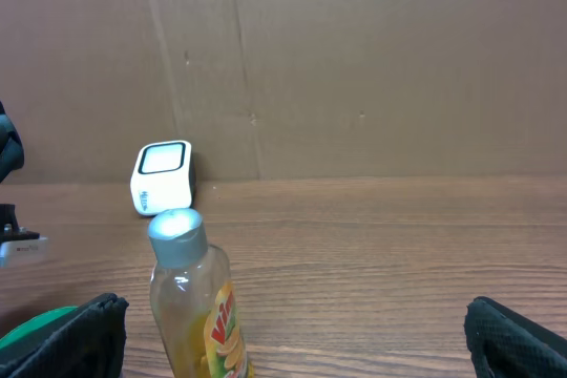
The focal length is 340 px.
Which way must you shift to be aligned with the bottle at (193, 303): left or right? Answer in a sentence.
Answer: To center on the bottle at (193, 303), the arm must translate left.
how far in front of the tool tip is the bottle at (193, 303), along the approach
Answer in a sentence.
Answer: Measured along the approach axis, the fingertips are short of the bottle at (193, 303) by 3.3 inches.
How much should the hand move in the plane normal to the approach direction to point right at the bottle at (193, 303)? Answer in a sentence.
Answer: Aligning the claw with the bottle at (193, 303) in gripper coordinates takes 2.6 inches to the left and 3.0 inches down.
